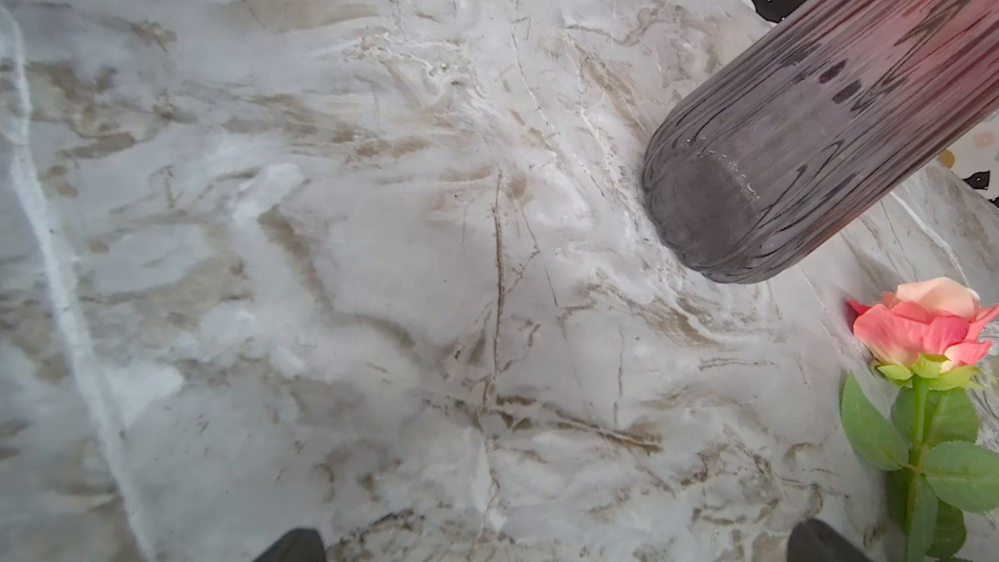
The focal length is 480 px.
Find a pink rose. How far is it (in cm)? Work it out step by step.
Position in the image: (928, 321)
Opposite edges: (923, 376), (928, 281)
Span in the image = √((928 - 923)² + (376 - 281)²) = 95 px
True span ≈ 5.3 cm
Depth = focal length · true span / span in the image = 480 · 5.3 / 95 = 26.8 cm
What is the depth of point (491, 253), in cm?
21.2
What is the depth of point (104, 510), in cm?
13.0
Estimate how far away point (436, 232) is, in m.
0.205
